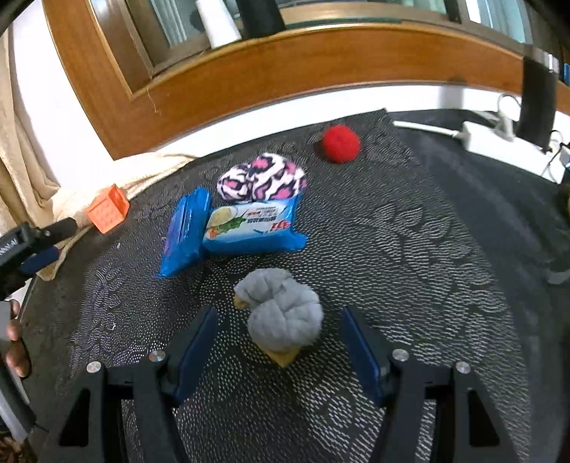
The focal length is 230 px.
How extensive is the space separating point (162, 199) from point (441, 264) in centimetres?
33.3

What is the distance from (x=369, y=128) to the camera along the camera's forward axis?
0.887ft

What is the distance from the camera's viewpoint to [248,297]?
125mm

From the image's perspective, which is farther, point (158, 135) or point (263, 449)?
point (158, 135)

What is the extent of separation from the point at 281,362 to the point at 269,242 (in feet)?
0.283

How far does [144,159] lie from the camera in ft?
1.152

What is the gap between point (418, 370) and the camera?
59 mm

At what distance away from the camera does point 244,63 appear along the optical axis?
27.7 cm

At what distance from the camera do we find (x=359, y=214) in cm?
19.1

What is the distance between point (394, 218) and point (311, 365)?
5.11 inches

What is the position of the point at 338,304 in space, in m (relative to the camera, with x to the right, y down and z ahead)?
(0.034, 0.047, 0.142)

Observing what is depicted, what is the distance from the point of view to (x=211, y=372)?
12.7 cm

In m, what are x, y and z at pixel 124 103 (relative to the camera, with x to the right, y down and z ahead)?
(-0.264, -0.222, 0.281)

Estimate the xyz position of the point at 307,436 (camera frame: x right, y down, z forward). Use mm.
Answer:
(13, 110, 89)

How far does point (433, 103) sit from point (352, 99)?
170mm

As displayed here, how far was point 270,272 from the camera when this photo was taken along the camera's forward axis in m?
0.128

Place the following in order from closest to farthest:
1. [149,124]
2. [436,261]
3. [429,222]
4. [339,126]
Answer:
[436,261]
[429,222]
[339,126]
[149,124]

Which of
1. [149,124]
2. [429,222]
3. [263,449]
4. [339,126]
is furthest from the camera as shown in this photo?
[149,124]

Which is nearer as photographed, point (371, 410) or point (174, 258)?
point (371, 410)

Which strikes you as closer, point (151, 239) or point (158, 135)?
point (151, 239)

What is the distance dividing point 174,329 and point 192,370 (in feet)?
0.338

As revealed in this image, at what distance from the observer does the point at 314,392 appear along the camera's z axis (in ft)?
0.352

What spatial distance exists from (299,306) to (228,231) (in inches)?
3.76
